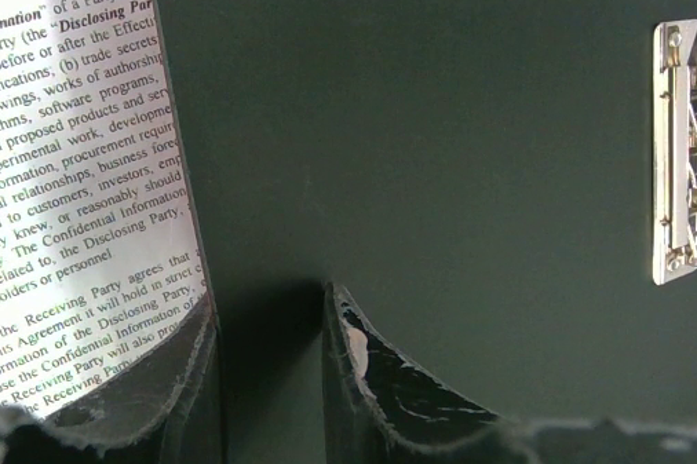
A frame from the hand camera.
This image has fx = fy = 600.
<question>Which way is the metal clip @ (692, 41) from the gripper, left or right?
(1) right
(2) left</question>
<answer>(1)</answer>
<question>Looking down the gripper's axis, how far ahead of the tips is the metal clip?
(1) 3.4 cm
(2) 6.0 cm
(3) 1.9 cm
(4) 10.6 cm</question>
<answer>(4)</answer>
